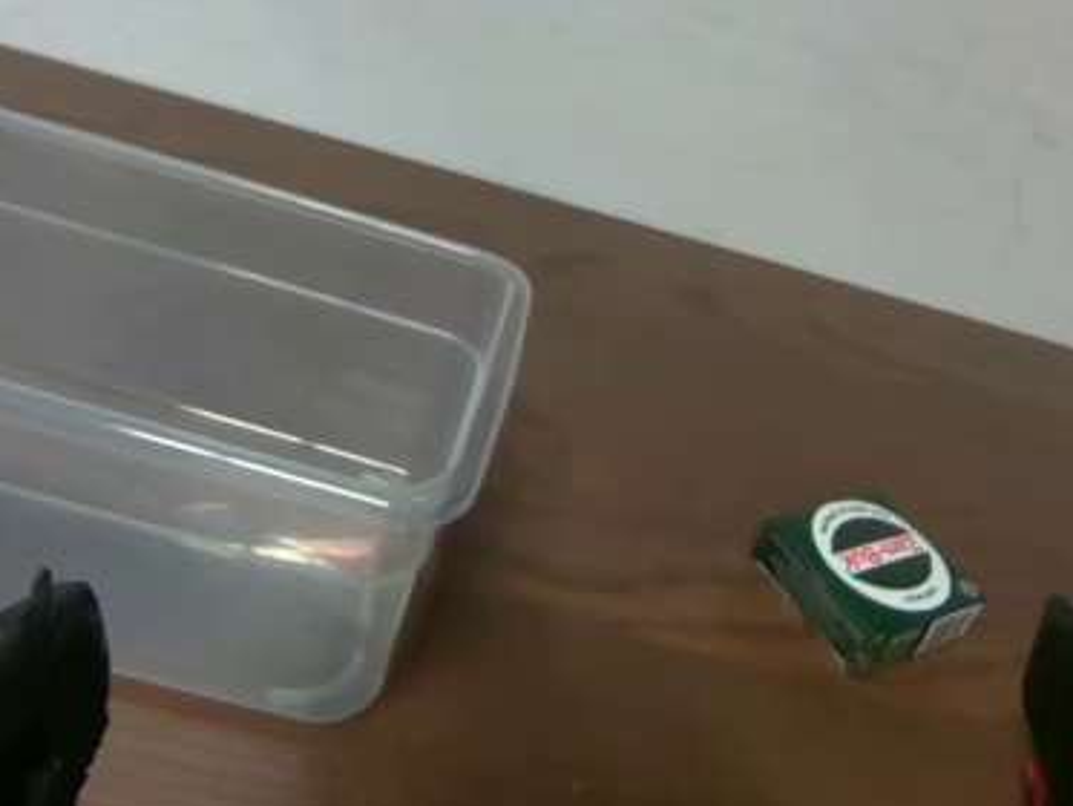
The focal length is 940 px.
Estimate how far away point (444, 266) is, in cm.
31.1
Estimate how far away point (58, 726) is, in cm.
8.8
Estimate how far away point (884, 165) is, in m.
0.589
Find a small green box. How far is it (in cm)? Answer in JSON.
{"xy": [881, 597], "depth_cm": 33.6}
